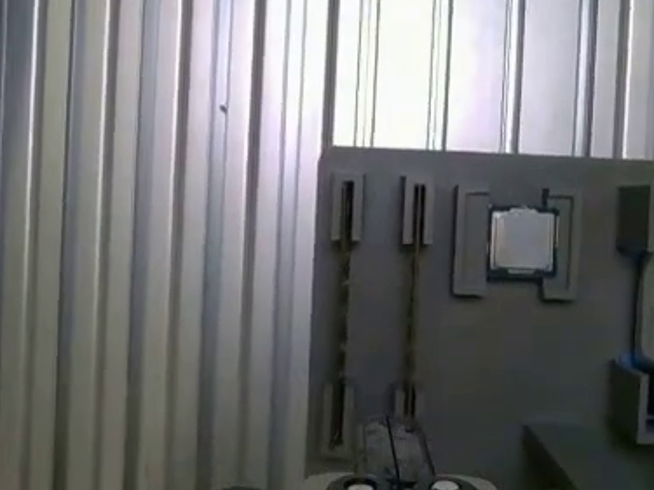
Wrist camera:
Operator: Distance of the grey holder at column 511, row 375 from the lens? Roughly is fine. Answer in a sentence.
Robot: The scene depth at the grey holder at column 511, row 375 is 37 cm.
Operator: I want to know how far the point at column 358, row 100 is from the grey holder at column 511, row 375. Roughly is fine. Answer in a sentence.
Robot: From the point at column 358, row 100 to the grey holder at column 511, row 375 it is 17 cm.
Operator: I want to know how far the processor chip at column 524, row 243 is from the camera. Roughly is fine. Answer in a sentence.
Robot: The scene depth at the processor chip at column 524, row 243 is 35 cm.
Operator: Camera distance of the point at column 450, row 264? Roughly is fine. Answer in a sentence.
Robot: The picture puts the point at column 450, row 264 at a depth of 36 cm.
Operator: What is the depth value of the ram at column 407, row 323? Roughly is fine. Answer in a sentence.
Robot: The ram at column 407, row 323 appears at a camera distance of 37 cm.
Operator: Tell me how far it is between the point at column 438, row 225 and the processor chip at column 524, row 243. Roughly is fine. Answer in a sentence.
Robot: The actual distance between the point at column 438, row 225 and the processor chip at column 524, row 243 is close to 4 cm.
Operator: Taking depth into account, what's the distance between the ram at column 407, row 323 and the point at column 457, row 255? Roughly is fine. Answer in a sentence.
Robot: The segment joining the ram at column 407, row 323 and the point at column 457, row 255 has a length of 5 cm.
